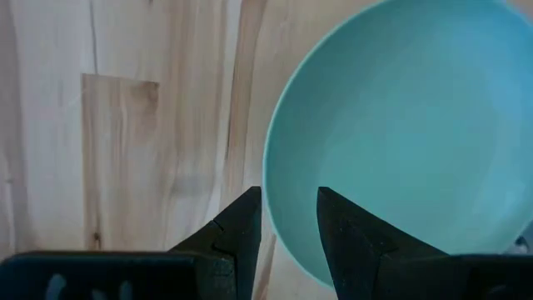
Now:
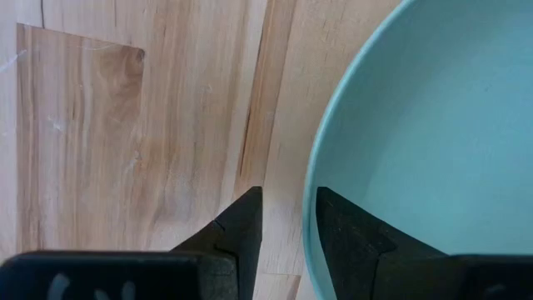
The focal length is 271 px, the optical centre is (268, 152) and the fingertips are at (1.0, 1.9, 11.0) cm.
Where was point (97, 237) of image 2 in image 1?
[134, 210]
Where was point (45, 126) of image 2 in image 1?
[99, 137]
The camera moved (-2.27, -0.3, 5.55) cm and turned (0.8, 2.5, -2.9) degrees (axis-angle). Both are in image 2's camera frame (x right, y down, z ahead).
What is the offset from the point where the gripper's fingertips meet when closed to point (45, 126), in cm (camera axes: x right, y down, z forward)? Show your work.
Same point in image 1: (99, 137)
Lens distortion: small
Without the rotation = (99, 137) rotated by (-0.8, -2.5, 2.9) degrees = (83, 131)
Parallax in x = 83 − 45 = 38 px
Pixels from centre = 83 − 268 = -185 px
Depth = (focal length × move right − pixels from centre × move ahead) / parallax = (271 × (-2.27) − (-185) × 5.55) / 38 = (-615.17 − (-1026.75)) / 38 = 411.58 / 38 = 10.8 cm
Right of the camera = (x − centre x) × depth / focal length = (45 − 268) × 10.8 / 271 = -8.9 cm
Down from the camera = (y − centre y) × depth / focal length = (126 − 152) × 10.8 / 271 = -1.0 cm
From the fingertips = (right, down, depth) − fingertips = (-8.9, -1.0, 10.8) − (1.0, 1.9, 11.0) = (-9.9, -2.9, -0.2) cm
Would the fingertips close on that exact spot? no
